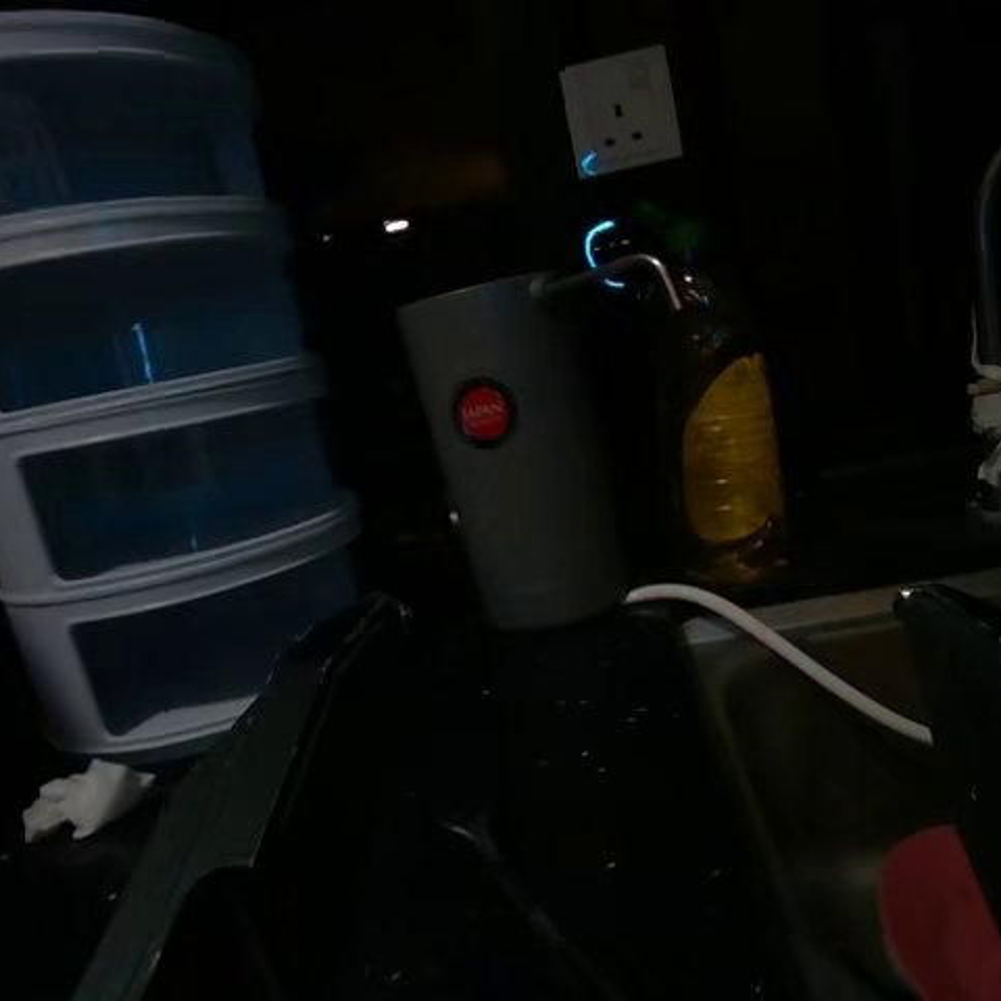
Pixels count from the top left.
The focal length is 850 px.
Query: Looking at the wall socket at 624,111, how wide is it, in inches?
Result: 3 in
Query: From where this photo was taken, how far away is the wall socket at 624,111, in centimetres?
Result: 61 cm
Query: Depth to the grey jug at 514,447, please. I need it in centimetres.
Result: 55 cm
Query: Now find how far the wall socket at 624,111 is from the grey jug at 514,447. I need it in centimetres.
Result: 27 cm
